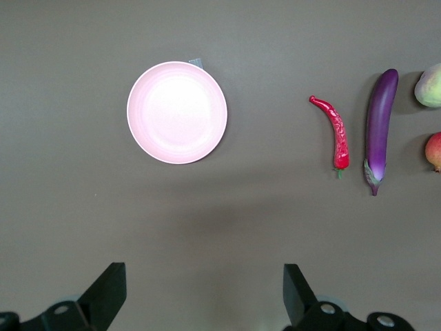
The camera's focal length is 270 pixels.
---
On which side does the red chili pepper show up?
right

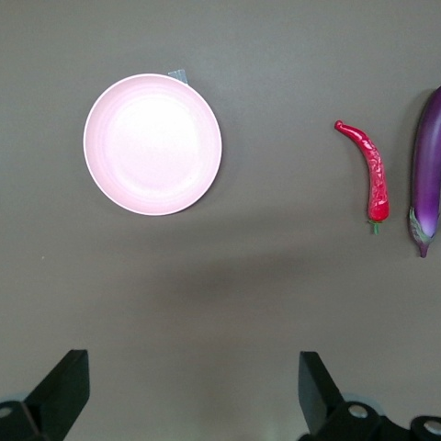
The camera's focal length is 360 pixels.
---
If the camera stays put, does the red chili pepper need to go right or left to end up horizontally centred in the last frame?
left

